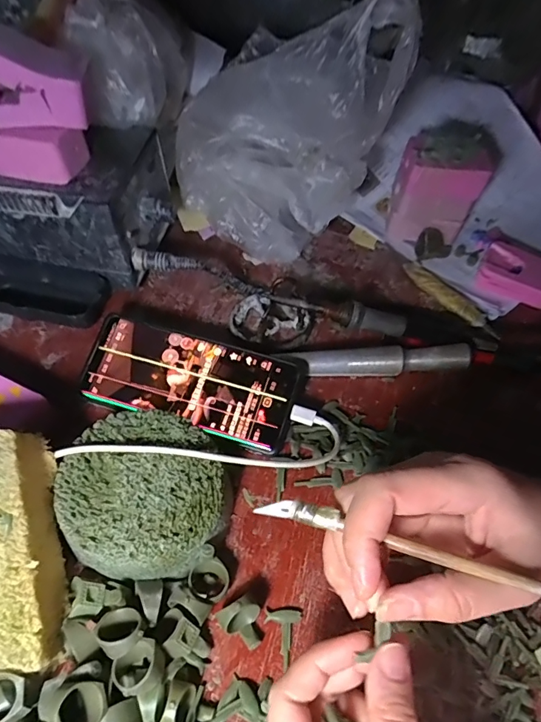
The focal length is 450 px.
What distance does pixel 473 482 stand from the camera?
0.602ft

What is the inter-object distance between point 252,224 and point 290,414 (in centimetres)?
19.0

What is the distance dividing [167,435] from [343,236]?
0.313m

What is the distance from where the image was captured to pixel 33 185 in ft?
1.216

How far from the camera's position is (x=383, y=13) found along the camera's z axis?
0.361 metres

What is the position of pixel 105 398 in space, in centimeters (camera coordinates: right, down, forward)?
(-12.4, 3.2, 33.7)

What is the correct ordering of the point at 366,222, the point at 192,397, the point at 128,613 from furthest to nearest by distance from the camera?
the point at 366,222
the point at 192,397
the point at 128,613

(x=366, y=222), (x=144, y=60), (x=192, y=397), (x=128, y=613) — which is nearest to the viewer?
(x=128, y=613)

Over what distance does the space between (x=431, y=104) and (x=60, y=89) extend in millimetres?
386

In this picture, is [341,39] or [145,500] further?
[341,39]

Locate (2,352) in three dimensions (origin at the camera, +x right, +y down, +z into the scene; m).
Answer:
(-0.218, -0.002, 0.371)

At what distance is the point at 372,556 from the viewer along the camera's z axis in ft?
0.566

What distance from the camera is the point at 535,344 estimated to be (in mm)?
420

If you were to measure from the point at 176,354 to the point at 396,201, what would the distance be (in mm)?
268

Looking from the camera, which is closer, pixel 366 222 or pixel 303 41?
pixel 303 41

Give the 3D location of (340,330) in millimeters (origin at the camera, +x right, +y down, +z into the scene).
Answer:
(62, -21, 412)

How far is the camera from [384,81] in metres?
0.383

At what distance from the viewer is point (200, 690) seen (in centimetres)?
22.0

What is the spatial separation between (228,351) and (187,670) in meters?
0.221

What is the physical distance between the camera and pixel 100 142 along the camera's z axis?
41.2 centimetres

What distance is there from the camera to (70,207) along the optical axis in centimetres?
36.8

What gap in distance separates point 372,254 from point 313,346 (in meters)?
0.139

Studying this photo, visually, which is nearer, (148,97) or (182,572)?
(182,572)
